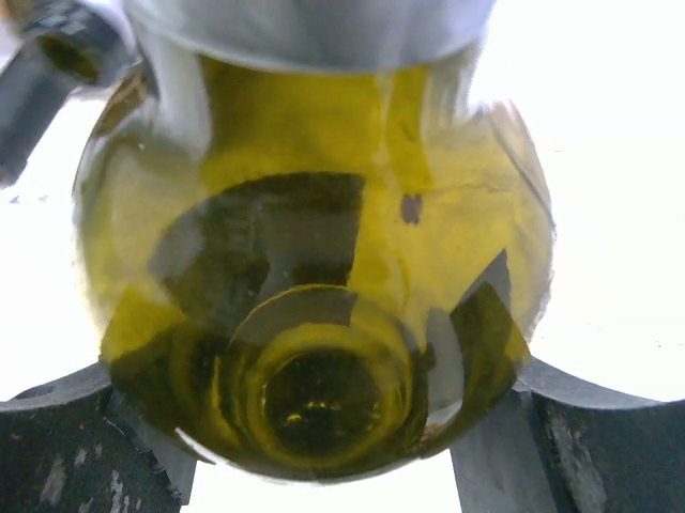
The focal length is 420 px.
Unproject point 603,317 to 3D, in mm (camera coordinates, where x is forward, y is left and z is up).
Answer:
(266, -165, -37)

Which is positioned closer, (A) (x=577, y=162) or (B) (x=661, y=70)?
(A) (x=577, y=162)

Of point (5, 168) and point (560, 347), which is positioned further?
point (560, 347)

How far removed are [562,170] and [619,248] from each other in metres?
0.070

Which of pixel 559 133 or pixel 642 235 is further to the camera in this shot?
pixel 559 133

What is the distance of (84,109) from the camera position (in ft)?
1.026

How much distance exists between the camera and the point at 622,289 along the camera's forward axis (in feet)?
0.906

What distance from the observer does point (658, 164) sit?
1.061 ft

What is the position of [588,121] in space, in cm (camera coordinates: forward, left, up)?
(33.8, -19.7, 11.3)

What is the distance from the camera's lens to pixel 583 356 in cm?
25.5

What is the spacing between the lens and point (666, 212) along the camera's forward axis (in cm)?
30.4

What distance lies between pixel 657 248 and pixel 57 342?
1.289 feet

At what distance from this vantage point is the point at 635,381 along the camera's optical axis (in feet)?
0.821

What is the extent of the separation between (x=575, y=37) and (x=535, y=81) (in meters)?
0.078

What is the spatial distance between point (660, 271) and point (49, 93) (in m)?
0.385

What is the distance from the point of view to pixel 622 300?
0.893 ft

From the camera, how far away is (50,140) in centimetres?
29.9
